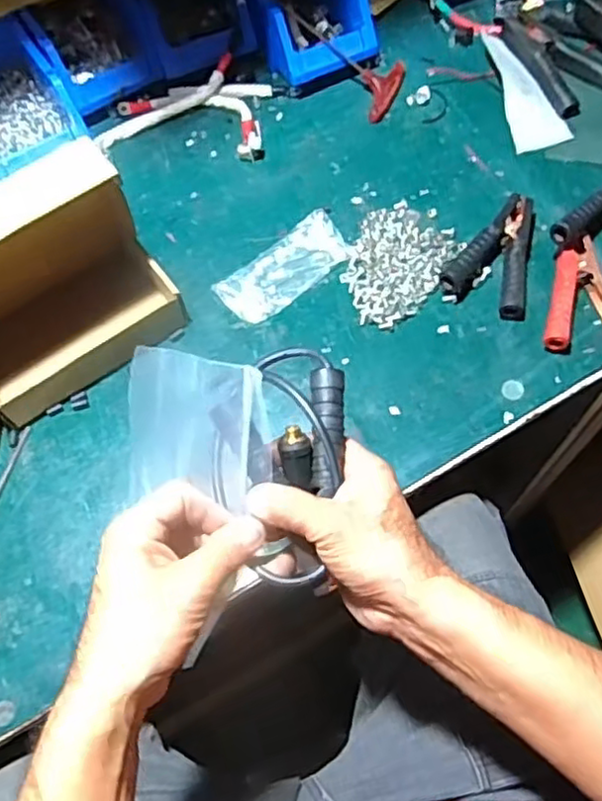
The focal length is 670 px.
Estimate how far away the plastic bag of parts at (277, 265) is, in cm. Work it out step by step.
Edge pixels: (230, 311), (338, 230)
True size ≈ 13.9 cm
Size in the image = √((338 - 230)² + (311 - 230)²) = 135 px
Depth = focal length · true size / size in the image = 670 · 13.9 / 135 = 69.0 cm
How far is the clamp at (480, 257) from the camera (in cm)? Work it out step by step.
Edge pixels: (514, 194), (513, 322)
True size ≈ 12.9 cm
Size in the image = √((514 - 513)² + (322 - 194)²) = 128 px
Depth = focal length · true size / size in the image = 670 · 12.9 / 128 = 67.5 cm
